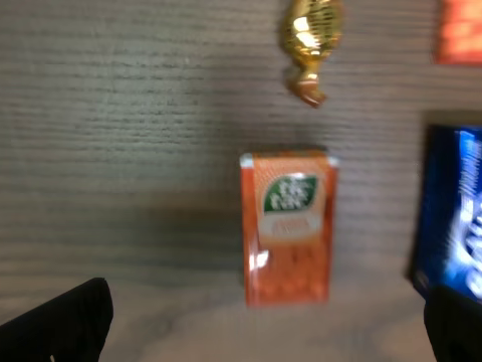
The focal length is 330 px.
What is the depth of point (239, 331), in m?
0.154
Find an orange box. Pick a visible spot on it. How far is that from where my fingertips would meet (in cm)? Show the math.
Where the fingertips would meet: pixel (261, 302), depth ~ 9.6 cm
Orange box: pixel (289, 179), depth ~ 12.3 cm
Forward = object depth - fingertip depth = 12.3 - 9.6 = 2.7 cm
Right of the fingertips ~ 1.1 cm
Down from the fingertips ~ -3.7 cm
Distance = sqrt(forward**2 + right**2 + down**2) = sqrt(2.7**2 + 1.1**2 + (-3.7)**2) = 4.7 cm
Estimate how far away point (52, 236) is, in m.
0.137
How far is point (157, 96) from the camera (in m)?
0.127
